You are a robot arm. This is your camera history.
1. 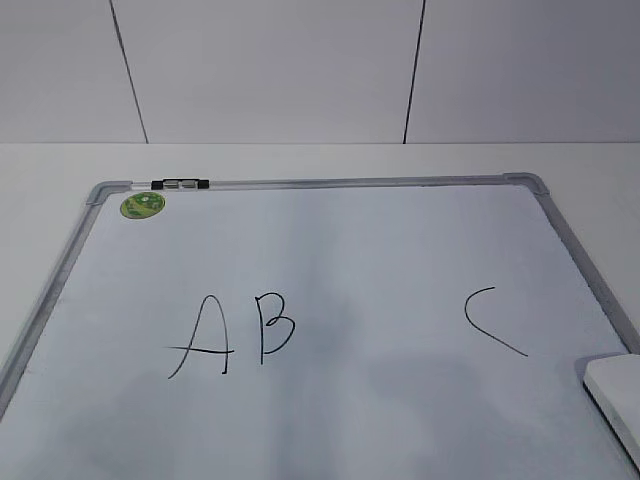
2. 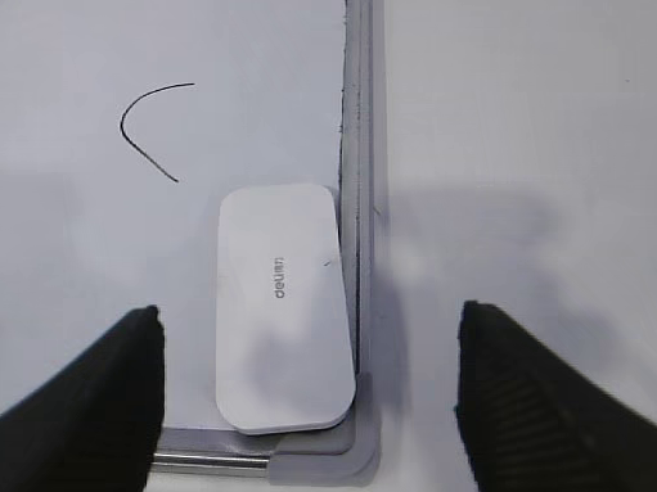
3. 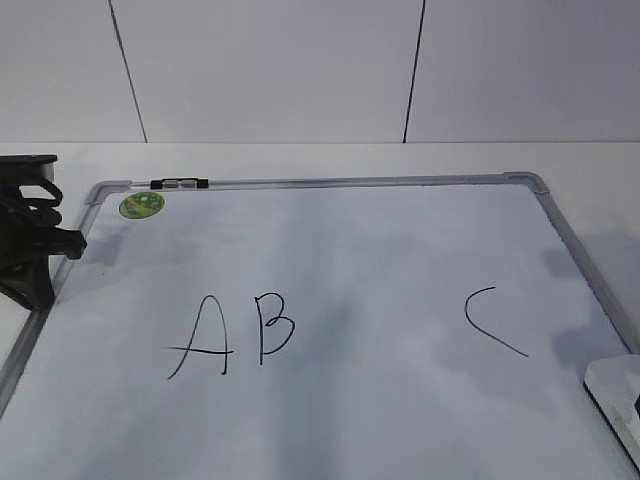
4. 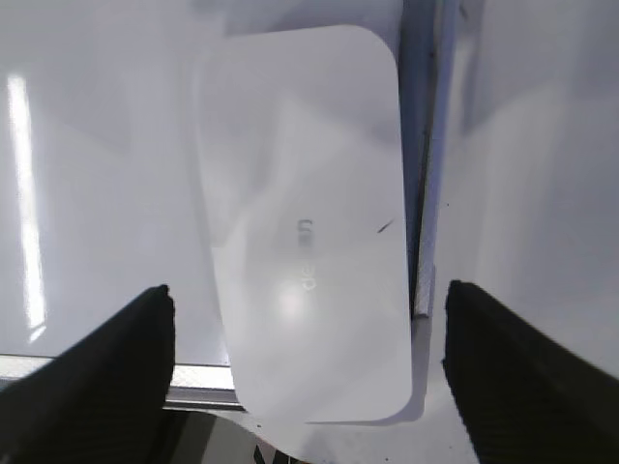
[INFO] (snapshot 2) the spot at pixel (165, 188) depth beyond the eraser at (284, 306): 3.1 in
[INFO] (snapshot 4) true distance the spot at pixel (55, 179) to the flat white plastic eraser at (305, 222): 4.2 in
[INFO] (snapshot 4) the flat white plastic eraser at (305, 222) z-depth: 6.1 in
